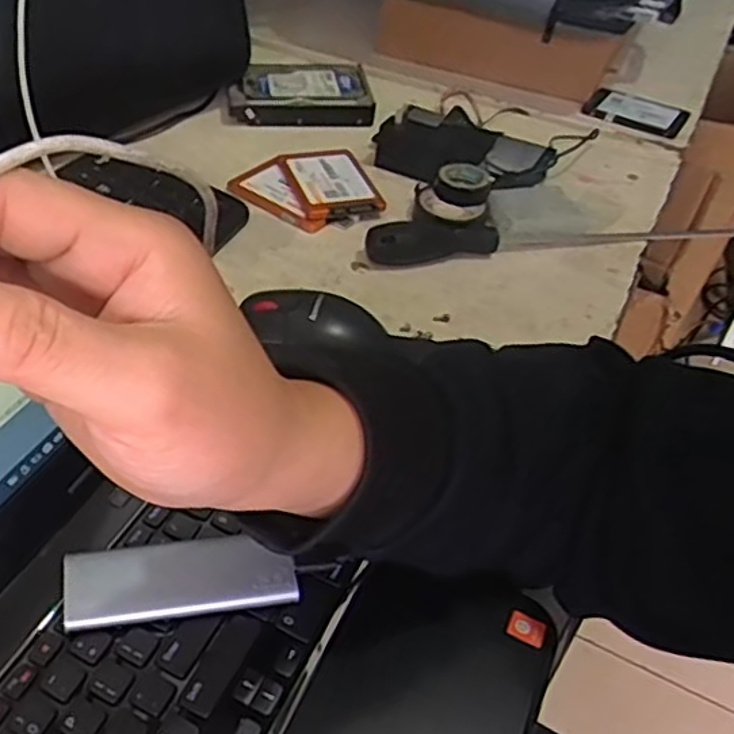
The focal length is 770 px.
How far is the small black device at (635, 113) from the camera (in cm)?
78.5
